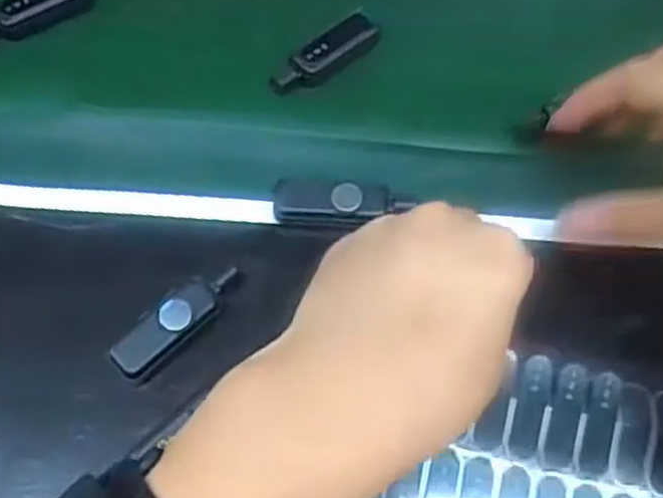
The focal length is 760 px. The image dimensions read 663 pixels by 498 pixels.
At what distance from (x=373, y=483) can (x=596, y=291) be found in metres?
0.156

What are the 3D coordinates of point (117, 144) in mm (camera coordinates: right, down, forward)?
(-94, -46, 329)

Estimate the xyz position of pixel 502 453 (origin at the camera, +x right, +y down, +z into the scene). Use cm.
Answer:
(6.3, 7.5, 28.2)

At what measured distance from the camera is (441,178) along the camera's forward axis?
0.336m

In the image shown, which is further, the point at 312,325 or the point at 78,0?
the point at 78,0

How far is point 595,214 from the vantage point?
0.922 feet

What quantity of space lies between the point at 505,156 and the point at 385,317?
173 millimetres

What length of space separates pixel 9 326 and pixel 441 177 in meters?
0.191

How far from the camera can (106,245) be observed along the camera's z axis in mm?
301

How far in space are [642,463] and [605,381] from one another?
0.032 m

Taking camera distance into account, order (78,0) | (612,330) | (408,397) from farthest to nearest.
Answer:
(78,0) > (612,330) > (408,397)

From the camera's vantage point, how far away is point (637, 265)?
309 millimetres

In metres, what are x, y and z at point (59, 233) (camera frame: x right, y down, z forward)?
(-0.108, -0.006, 0.297)

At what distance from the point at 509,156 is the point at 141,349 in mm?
184

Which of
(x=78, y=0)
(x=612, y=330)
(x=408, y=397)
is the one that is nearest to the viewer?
(x=408, y=397)

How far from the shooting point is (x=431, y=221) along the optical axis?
0.227 meters

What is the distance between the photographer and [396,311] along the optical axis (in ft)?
0.657

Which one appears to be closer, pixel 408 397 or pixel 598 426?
pixel 408 397

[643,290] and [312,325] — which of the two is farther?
[643,290]

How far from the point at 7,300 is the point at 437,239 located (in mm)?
177

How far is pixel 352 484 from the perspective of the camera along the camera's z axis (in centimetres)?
18.9

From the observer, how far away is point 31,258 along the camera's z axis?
11.72 inches

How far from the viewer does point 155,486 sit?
0.614 ft
